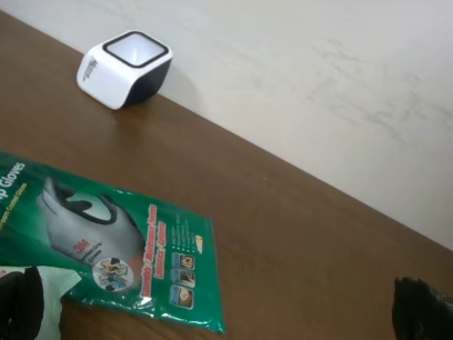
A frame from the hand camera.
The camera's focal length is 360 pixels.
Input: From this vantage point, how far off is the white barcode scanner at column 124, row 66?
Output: Looks like 20.0 inches.
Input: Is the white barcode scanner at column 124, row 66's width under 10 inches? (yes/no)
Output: Yes.
